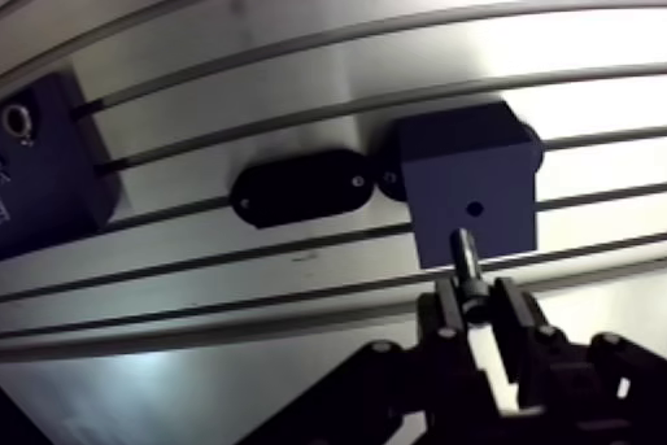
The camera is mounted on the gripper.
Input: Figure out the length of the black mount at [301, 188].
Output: That's around 10 centimeters.
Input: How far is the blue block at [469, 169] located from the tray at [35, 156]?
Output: 33 centimeters
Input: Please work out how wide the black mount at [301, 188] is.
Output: I'd estimate 5 centimeters.
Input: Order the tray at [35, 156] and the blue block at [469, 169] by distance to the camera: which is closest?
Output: Pretty sure it's the blue block.
